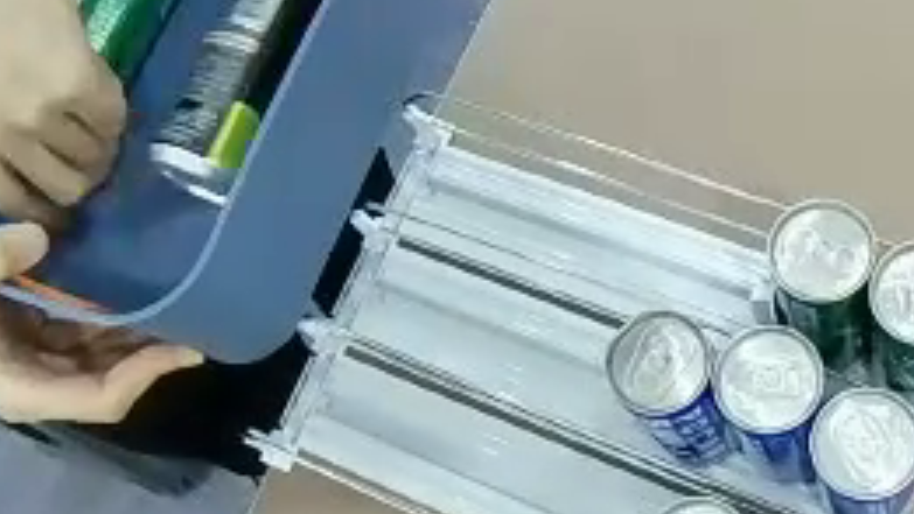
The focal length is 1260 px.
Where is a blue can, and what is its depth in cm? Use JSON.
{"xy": [656, 365], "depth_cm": 58.7}
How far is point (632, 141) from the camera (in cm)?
77.0
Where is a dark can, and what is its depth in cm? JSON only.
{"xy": [204, 141], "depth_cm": 50.3}
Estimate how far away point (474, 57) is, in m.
0.812
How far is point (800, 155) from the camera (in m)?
0.744
